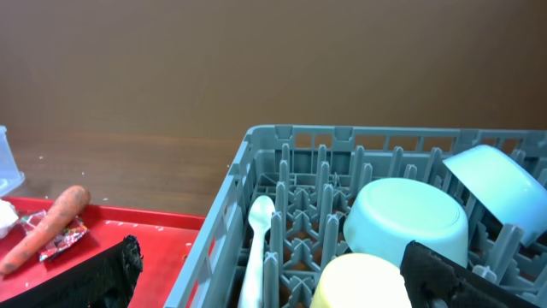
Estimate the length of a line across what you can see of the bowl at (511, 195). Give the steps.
Actual size ≈ 5.0 cm
Edge pixels: (484, 205), (522, 167)
Apparent size = √((522 - 484)² + (205 - 167)²) = 54 px
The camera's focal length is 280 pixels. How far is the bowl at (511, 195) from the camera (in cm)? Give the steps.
Distance from the camera = focal length × actual size / apparent size = 280 × 5.0 / 54 = 25.9 cm
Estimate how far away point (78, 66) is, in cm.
65.2
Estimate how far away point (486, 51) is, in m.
0.504
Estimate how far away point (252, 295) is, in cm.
25.1
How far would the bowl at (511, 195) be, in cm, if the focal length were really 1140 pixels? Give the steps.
Distance from the camera = focal length × actual size / apparent size = 1140 × 5.0 / 54 = 105.6 cm
